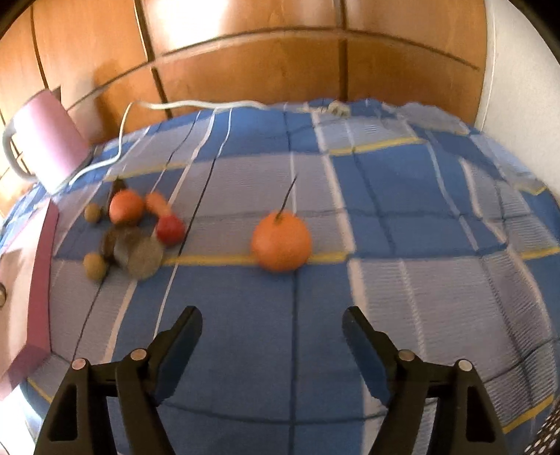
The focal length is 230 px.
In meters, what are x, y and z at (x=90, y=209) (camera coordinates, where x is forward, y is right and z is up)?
(0.203, -0.228, 0.028)

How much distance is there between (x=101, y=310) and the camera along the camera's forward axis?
13.5cm

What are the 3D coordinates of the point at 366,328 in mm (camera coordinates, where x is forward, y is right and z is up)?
(84, 37, -42)

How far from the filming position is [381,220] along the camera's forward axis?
0.181 meters

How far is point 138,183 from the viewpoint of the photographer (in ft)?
0.856

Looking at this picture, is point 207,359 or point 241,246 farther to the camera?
point 241,246

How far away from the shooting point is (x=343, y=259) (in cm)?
15.7

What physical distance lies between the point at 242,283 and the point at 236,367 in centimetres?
5.8

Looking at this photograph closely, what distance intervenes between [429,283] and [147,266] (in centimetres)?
21.0

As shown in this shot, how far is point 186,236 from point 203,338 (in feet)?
0.312

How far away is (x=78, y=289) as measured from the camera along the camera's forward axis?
148 millimetres

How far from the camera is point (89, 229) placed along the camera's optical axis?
0.682ft

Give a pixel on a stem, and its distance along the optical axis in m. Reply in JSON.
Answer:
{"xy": [286, 197], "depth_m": 0.210}

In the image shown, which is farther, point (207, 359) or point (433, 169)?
point (433, 169)

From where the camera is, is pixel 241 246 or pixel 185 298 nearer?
pixel 185 298

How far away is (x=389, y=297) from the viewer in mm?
132

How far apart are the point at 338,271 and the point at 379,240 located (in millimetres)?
47

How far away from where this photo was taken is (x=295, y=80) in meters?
0.392
